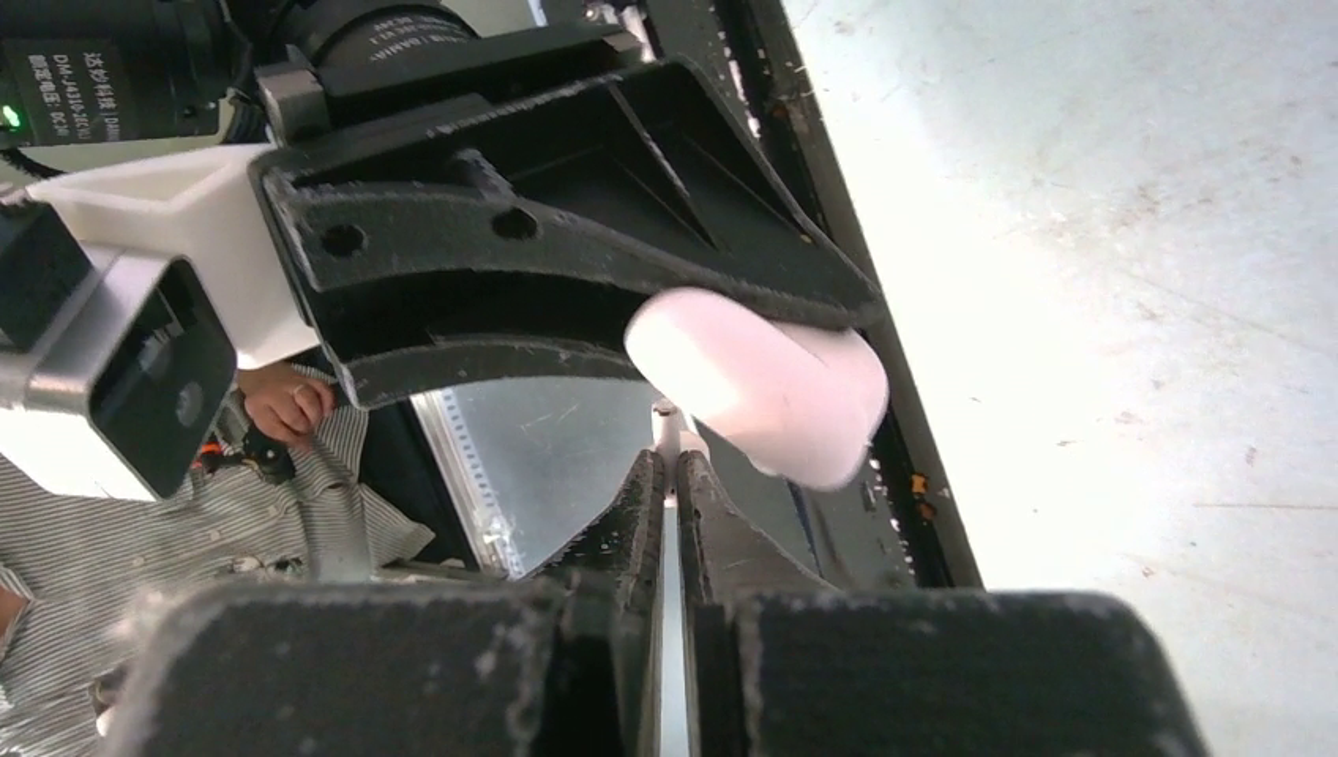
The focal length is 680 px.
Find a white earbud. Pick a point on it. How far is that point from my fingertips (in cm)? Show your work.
Where the fingertips would meet: pixel (671, 461), depth ~ 14.9 cm
White earbud: pixel (783, 382), depth ~ 12.5 cm
Ahead = object depth - fingertip depth = 12.5 - 14.9 = -2.4 cm
Right of the fingertips ~ 2.1 cm
Down from the fingertips ~ -1.7 cm
Straight-line distance = sqrt(ahead**2 + right**2 + down**2) = sqrt((-2.4)**2 + 2.1**2 + (-1.7)**2) = 3.6 cm
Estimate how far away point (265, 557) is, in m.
0.912
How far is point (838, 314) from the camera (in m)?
0.147
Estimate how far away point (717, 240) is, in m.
0.152
